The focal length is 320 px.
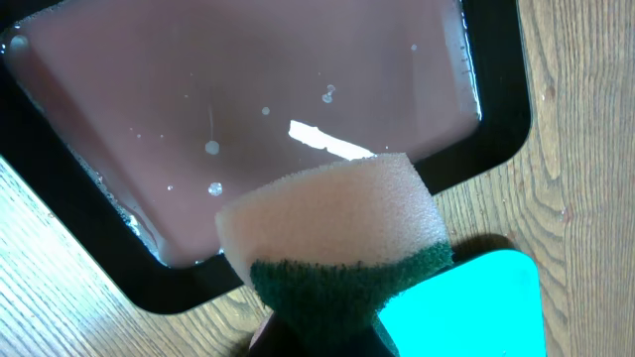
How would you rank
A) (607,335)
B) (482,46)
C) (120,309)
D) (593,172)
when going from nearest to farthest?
(482,46) < (120,309) < (593,172) < (607,335)

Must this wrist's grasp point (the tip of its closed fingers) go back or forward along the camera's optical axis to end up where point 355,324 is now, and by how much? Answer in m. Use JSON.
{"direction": "back", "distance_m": 0.031}

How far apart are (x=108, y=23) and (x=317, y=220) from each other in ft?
0.576

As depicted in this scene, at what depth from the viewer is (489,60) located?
0.202 m

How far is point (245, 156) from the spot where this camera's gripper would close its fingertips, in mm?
133

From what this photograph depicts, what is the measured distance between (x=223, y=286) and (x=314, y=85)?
0.139 m

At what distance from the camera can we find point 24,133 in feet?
0.539

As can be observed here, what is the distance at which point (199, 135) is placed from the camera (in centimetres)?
20.0

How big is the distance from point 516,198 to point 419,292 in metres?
0.115

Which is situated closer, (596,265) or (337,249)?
(337,249)

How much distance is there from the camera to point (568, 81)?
23.9 centimetres

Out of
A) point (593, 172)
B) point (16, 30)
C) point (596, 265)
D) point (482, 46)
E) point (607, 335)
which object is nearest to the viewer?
point (16, 30)

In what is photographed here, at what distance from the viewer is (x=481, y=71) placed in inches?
8.31

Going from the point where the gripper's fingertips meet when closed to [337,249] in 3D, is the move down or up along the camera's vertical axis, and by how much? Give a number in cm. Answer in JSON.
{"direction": "up", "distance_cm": 1.9}

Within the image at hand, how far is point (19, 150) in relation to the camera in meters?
0.158

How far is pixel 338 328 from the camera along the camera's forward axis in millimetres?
65

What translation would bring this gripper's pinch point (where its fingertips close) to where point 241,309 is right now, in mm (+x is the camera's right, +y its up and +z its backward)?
(-61, -72, -164)

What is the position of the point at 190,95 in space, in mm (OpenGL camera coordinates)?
(-76, 50, -191)

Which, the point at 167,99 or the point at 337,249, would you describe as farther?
the point at 167,99

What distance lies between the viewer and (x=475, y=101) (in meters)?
0.225

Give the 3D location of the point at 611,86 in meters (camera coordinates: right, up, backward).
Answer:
(0.228, 0.072, -0.248)

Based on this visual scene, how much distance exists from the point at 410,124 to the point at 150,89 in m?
0.166

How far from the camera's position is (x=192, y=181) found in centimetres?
21.0

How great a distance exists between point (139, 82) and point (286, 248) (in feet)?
0.541

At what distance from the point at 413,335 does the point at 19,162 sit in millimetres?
317

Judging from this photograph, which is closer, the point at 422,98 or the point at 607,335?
the point at 422,98

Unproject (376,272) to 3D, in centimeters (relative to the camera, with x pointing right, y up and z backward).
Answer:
(1.2, -2.0, -6.9)
